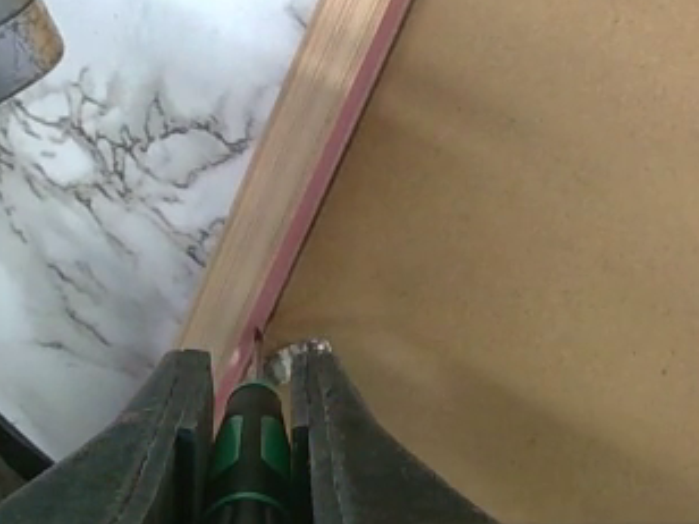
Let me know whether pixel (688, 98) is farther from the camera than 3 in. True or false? true
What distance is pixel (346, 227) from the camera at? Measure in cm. 20.3 cm or so.
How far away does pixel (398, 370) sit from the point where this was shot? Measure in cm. Its depth is about 20.0 cm.
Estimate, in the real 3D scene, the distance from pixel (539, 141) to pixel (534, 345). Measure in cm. My estimate is 4.2 cm.
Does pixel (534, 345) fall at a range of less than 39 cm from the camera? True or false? true
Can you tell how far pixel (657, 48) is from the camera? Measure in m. Approximately 0.176 m.
